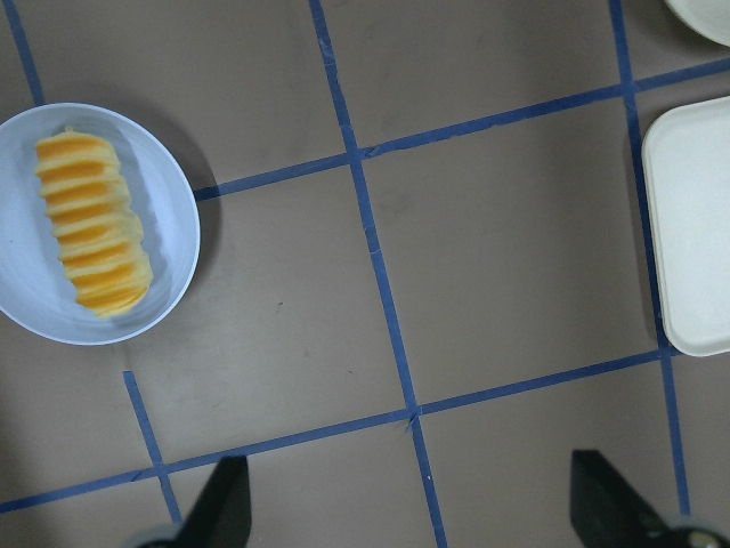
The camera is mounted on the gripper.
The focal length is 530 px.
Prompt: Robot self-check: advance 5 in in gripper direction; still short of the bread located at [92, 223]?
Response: yes

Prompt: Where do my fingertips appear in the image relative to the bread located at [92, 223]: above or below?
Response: In the image, the fingertips are below the bread located at [92, 223].

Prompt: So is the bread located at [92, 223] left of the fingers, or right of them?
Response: For the bread located at [92, 223], it's left.

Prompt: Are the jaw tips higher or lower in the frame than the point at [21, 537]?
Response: The jaw tips are higher in the frame.

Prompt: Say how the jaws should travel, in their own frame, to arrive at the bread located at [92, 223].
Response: The gripper should go 9.1 in left, 2.7 in up and 10.6 in forward.

